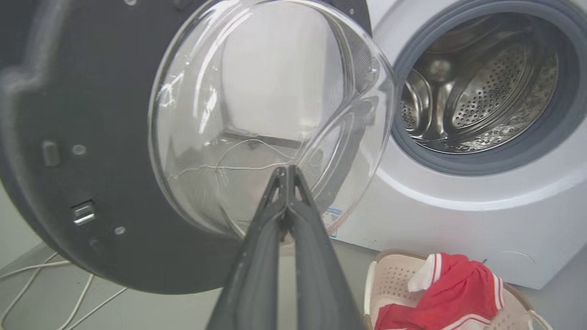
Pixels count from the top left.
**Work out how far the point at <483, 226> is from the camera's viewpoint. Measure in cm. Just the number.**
50.9

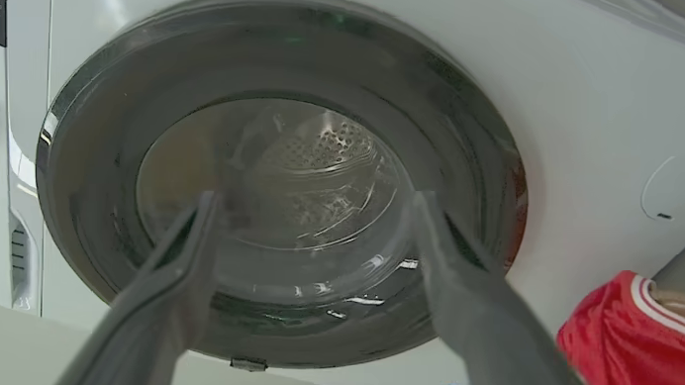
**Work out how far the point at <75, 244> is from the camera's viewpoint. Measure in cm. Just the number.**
51.2

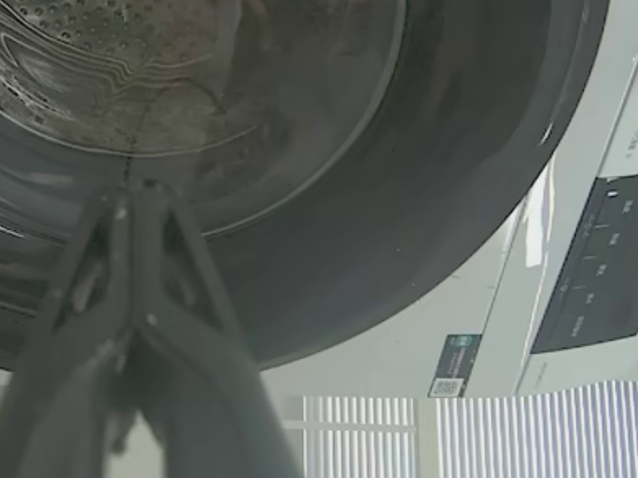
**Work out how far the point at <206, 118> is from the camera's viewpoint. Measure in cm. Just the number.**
51.7

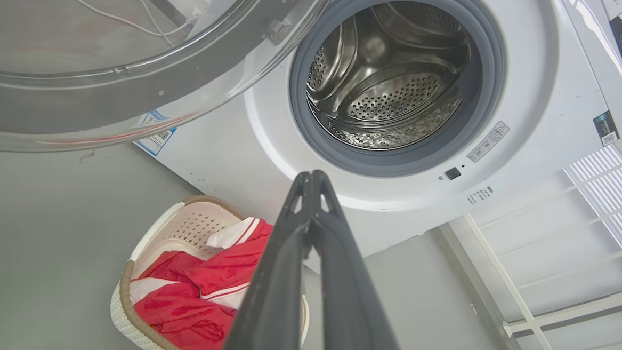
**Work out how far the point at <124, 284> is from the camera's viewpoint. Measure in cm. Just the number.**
33.1

